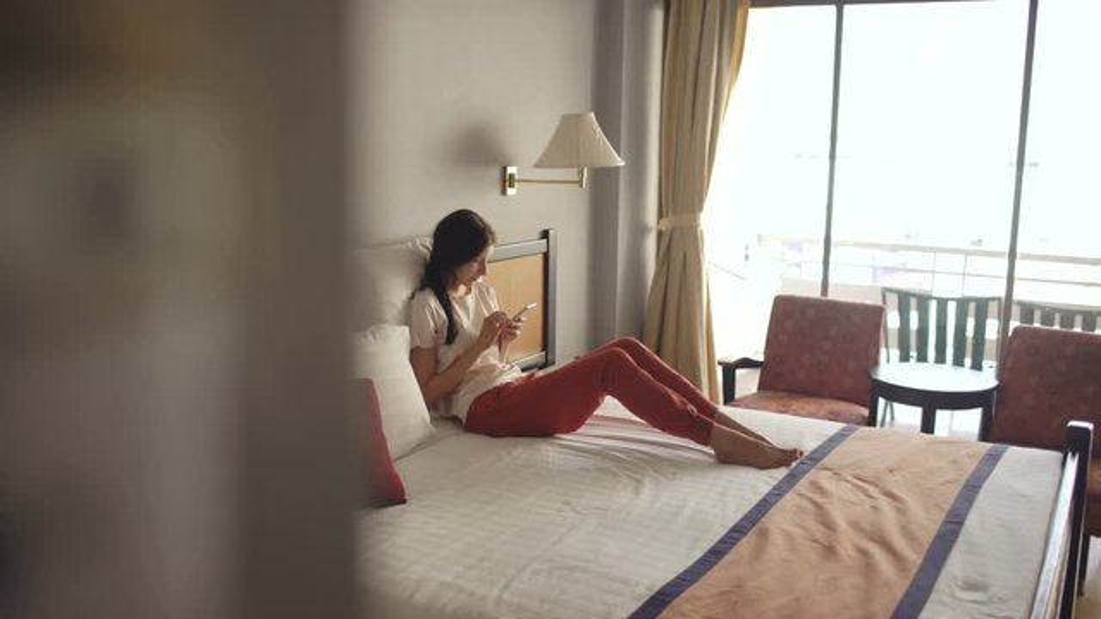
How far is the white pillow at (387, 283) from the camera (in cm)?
322.7
